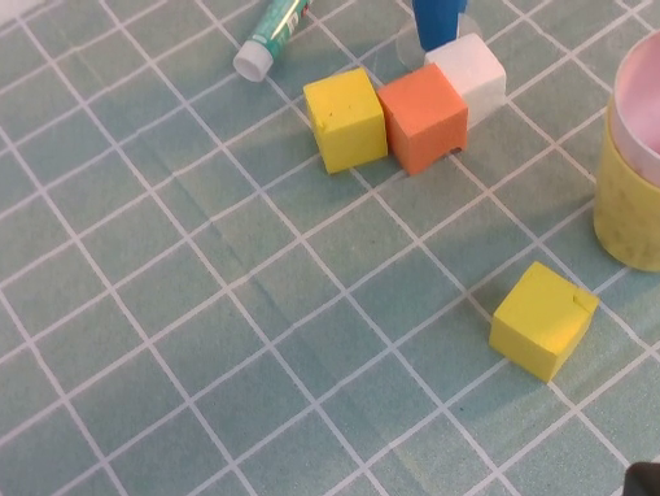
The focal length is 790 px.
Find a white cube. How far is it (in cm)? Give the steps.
Location: (466, 61)
Edge pixels: (449, 43), (494, 109)
Size in pixels = sqrt((494 - 449)^2 + (109 - 43)^2) = 80 px
Actual size ≈ 4.4 cm
Depth = focal length * actual size / size in pixels = 790 * 4.4 / 80 = 43.5 cm
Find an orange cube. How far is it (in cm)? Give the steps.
Location: (425, 113)
Edge pixels: (401, 78), (443, 154)
Size in pixels = sqrt((443 - 401)^2 + (154 - 78)^2) = 87 px
Actual size ≈ 4.6 cm
Depth = focal length * actual size / size in pixels = 790 * 4.6 / 87 = 41.8 cm
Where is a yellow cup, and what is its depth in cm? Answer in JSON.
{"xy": [654, 230], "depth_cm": 34.3}
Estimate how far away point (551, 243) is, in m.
0.41
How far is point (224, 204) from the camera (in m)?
0.44
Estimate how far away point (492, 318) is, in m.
0.40
